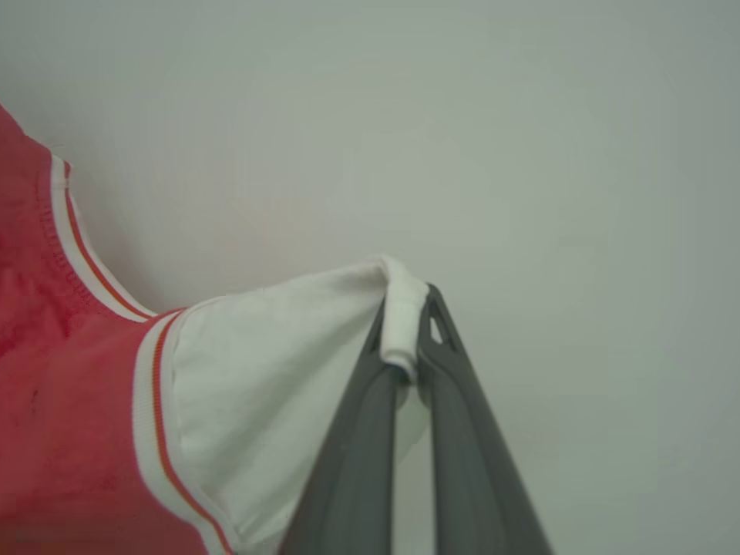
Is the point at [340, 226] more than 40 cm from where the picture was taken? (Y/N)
N
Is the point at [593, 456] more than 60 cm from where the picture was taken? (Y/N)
N
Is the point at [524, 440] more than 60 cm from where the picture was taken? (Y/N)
N
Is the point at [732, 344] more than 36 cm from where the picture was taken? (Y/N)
N
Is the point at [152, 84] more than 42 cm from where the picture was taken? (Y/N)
N
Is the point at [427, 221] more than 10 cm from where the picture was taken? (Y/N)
Y
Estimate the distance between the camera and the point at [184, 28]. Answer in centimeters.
23.9 cm
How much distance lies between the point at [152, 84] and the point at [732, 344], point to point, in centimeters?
43.5 cm
